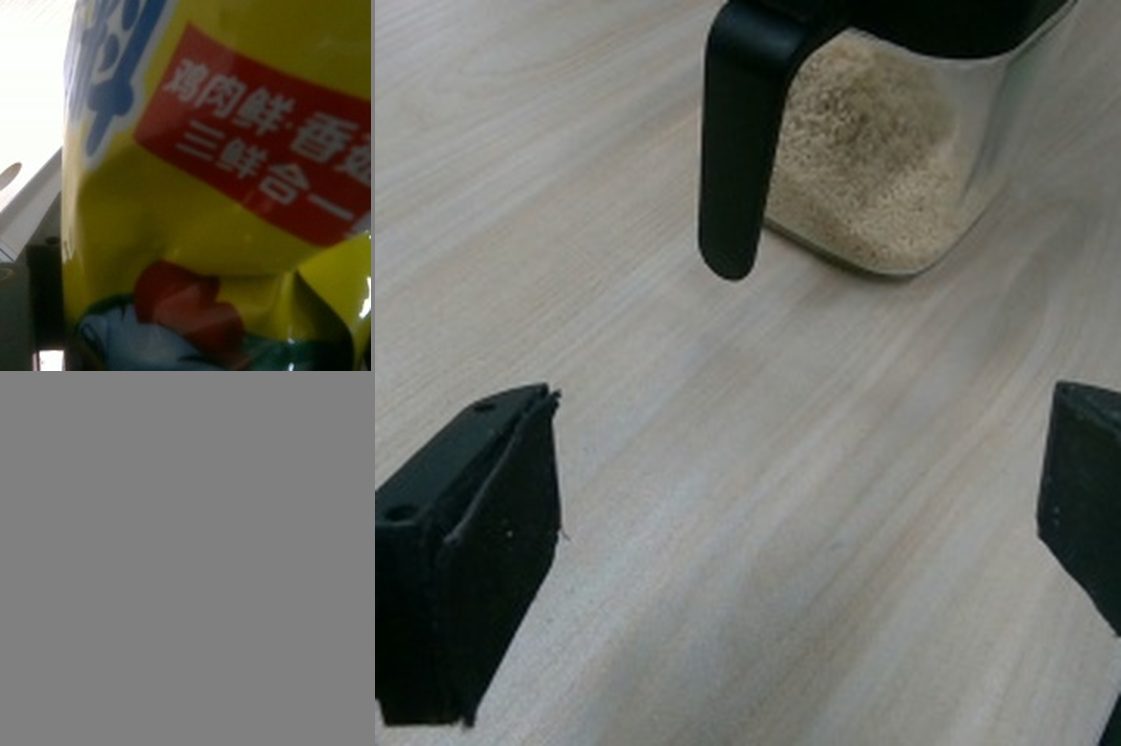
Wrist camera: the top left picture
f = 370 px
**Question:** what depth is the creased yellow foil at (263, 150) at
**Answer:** Approximately 5.3 cm.

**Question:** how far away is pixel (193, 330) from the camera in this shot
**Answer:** Approximately 6.3 cm.

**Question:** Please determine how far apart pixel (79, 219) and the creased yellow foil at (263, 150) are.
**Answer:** Approximately 3.3 cm.

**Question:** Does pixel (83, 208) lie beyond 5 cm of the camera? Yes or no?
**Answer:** Yes.

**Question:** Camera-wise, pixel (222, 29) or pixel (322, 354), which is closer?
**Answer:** Pixel (222, 29).

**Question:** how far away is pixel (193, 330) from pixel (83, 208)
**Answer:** Approximately 2.8 cm.

